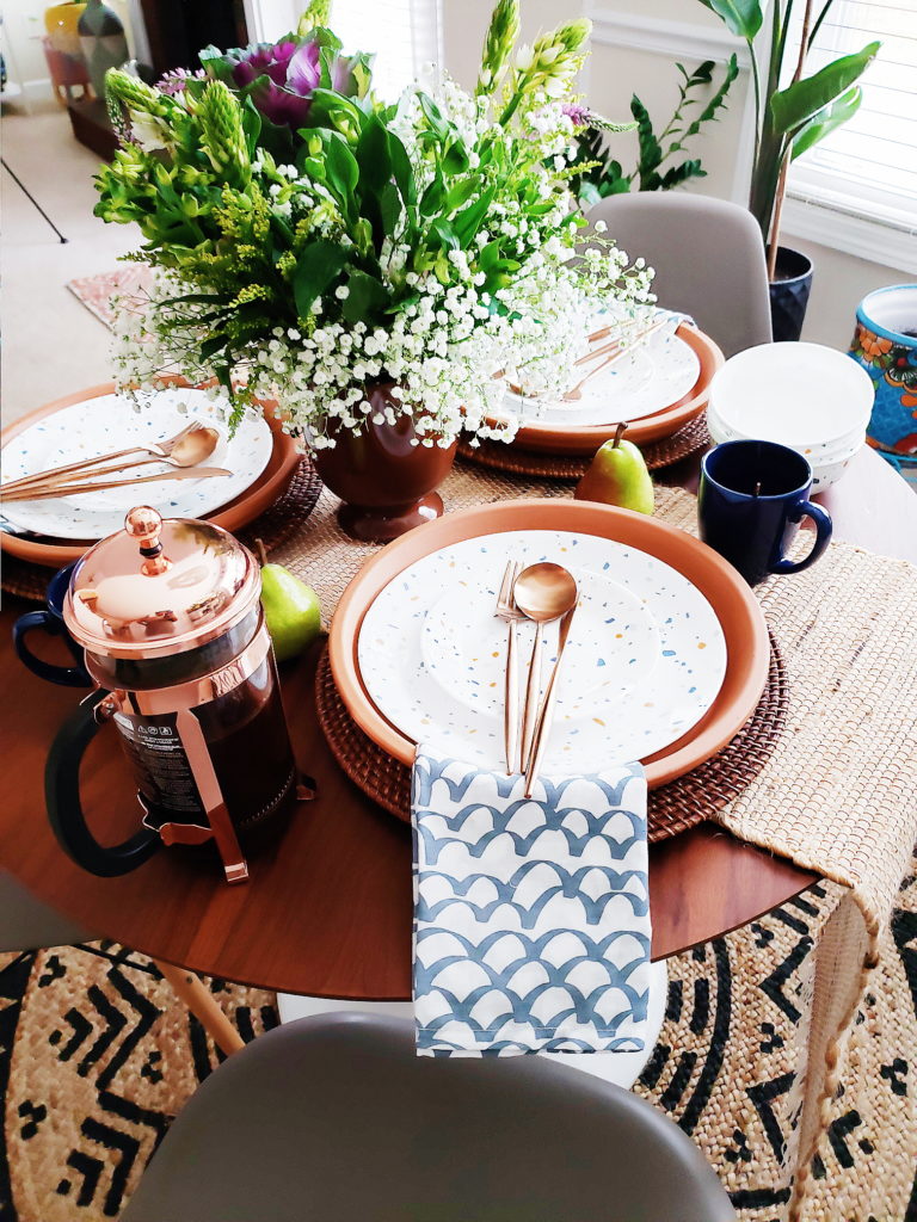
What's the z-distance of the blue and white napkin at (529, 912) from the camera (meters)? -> 0.779 m
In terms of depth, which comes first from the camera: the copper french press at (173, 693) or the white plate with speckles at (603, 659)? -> The copper french press
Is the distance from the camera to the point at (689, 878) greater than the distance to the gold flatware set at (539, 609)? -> Nope
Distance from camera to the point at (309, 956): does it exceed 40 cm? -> Yep
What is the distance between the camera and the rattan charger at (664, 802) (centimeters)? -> 83.4 cm
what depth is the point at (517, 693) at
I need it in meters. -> 0.874 m
